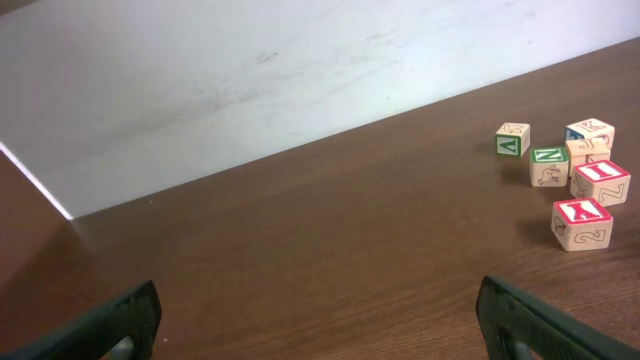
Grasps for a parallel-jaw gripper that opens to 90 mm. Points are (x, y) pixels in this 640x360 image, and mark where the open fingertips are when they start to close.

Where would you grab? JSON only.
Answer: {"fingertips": [[544, 236], [615, 226]]}

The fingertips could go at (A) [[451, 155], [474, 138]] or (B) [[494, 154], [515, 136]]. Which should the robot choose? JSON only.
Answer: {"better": "B", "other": "misses"}

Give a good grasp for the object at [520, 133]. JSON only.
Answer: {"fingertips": [[491, 138], [535, 157]]}

